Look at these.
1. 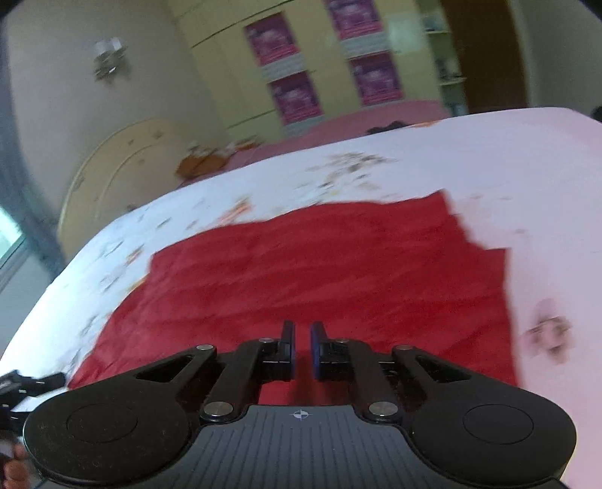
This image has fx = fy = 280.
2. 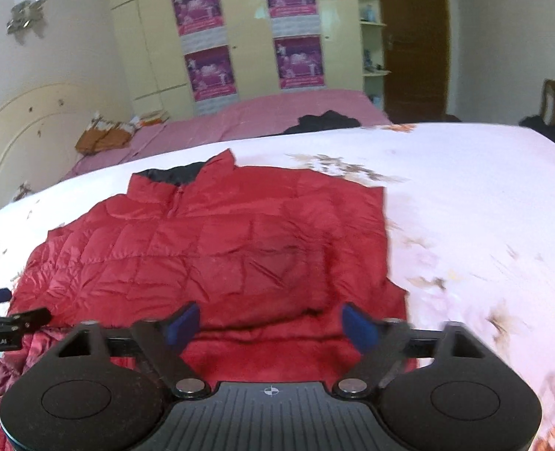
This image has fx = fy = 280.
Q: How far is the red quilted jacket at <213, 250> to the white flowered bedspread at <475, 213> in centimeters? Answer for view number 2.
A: About 34.4 cm, straight-line.
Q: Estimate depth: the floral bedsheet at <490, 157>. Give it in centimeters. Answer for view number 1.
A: About 40.3 cm.
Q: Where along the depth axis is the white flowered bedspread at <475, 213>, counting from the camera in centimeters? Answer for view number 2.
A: Depth: 30.8 cm.
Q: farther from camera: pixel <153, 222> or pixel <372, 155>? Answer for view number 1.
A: That would be pixel <153, 222>.
